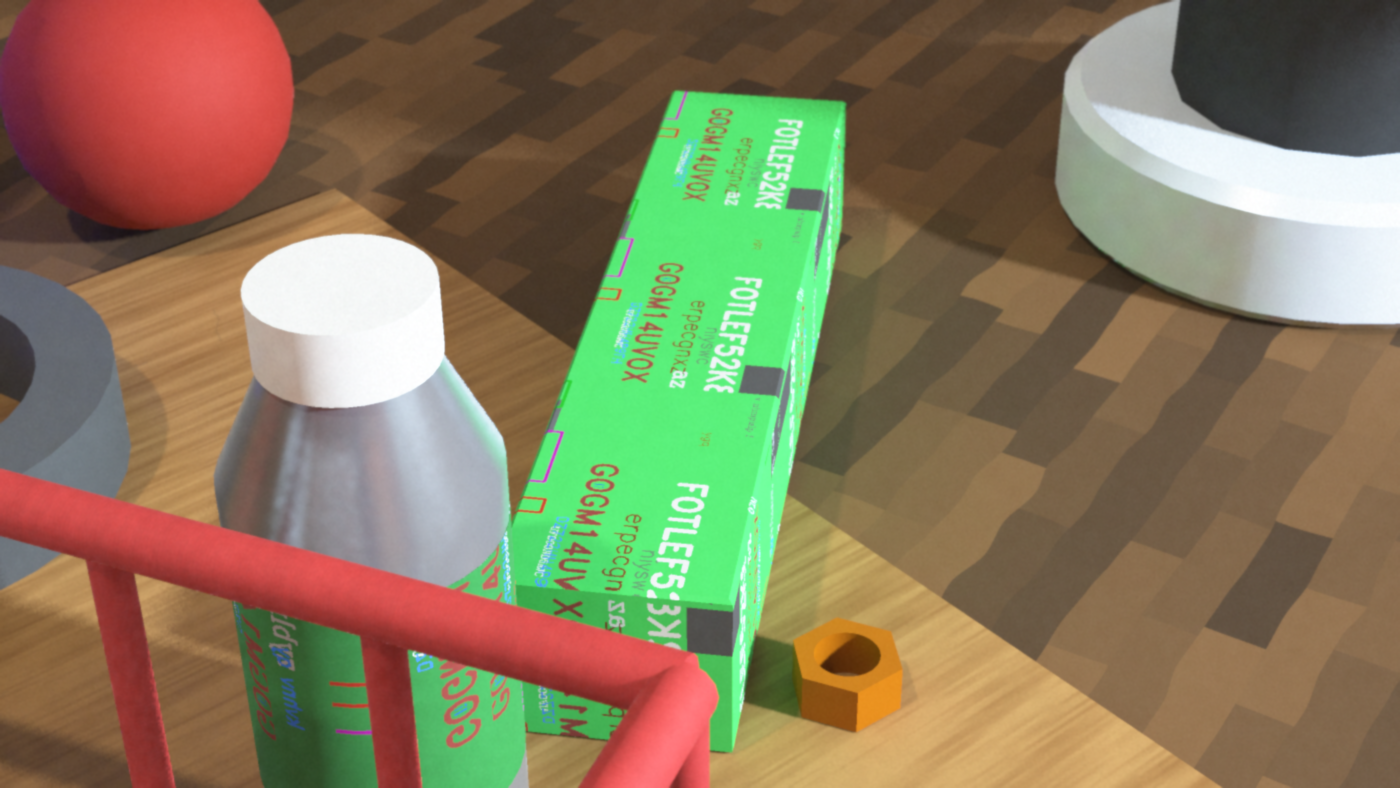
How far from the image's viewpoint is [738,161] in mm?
525

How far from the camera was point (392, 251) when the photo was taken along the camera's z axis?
0.34m

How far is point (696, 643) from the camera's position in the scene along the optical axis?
39.3 cm

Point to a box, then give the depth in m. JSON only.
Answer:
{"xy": [687, 398], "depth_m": 0.440}

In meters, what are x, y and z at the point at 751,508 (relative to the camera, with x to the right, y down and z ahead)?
(0.010, 0.022, 0.410)

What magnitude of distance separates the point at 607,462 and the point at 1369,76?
22.4cm

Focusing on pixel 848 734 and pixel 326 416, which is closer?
pixel 326 416

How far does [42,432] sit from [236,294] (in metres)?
0.10

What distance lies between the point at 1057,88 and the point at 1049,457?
0.19m

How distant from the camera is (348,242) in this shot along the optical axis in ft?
1.13

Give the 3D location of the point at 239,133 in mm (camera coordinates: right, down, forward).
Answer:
(-115, -65, 546)

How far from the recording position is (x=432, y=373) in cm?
33.7

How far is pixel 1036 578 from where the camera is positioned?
0.46m

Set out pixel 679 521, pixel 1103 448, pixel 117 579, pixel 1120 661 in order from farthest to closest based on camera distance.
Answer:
pixel 1103 448 → pixel 1120 661 → pixel 679 521 → pixel 117 579

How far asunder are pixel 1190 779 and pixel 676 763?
0.16 meters

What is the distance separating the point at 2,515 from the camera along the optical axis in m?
0.31

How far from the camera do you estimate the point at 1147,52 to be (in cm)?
58.6

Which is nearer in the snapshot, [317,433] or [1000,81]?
[317,433]
